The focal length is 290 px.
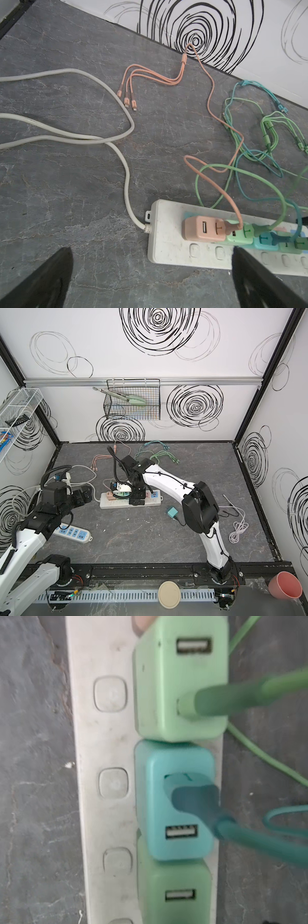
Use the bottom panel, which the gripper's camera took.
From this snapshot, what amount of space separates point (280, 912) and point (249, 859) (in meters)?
0.052

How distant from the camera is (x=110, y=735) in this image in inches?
5.55

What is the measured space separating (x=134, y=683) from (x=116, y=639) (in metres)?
0.021

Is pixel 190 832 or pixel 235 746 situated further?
pixel 235 746

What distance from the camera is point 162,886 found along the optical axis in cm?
11.2

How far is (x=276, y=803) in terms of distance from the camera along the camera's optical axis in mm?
205

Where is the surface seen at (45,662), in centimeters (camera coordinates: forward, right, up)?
(15.5, -6.2, 5.6)

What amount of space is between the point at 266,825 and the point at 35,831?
0.156 meters

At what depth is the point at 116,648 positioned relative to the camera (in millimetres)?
134

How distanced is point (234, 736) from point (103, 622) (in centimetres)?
10.4

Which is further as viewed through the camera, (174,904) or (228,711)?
(174,904)

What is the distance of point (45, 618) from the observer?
15.1 centimetres

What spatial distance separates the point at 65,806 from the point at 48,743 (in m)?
0.038

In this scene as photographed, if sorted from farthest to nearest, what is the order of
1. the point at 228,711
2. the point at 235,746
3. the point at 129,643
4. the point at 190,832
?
the point at 235,746 > the point at 129,643 > the point at 190,832 > the point at 228,711

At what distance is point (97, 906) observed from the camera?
15.7cm

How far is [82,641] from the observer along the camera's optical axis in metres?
0.131

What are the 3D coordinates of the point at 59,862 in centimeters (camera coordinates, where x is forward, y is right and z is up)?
(17.8, -6.2, -5.6)

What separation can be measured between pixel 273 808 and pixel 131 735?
0.119 metres

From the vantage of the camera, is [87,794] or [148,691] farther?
[87,794]

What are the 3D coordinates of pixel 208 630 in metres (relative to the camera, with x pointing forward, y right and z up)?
(0.096, 0.017, 0.042)

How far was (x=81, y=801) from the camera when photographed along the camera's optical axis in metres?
0.145

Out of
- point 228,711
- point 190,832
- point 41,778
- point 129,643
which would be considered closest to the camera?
point 228,711

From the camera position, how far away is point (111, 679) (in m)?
0.135
